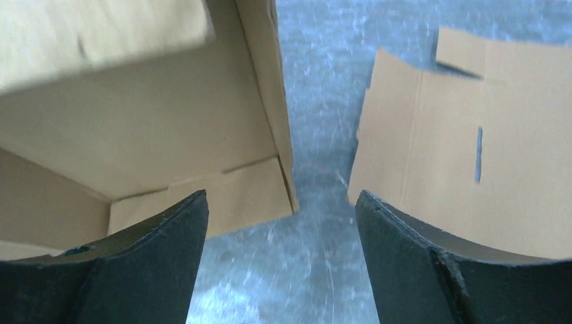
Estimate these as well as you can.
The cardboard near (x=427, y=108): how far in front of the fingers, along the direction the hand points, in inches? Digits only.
6
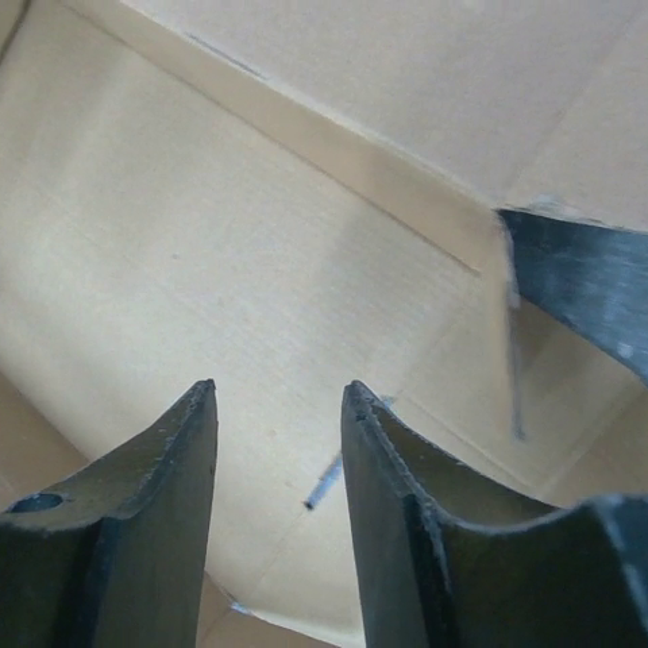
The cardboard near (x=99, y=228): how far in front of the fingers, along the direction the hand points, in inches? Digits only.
5
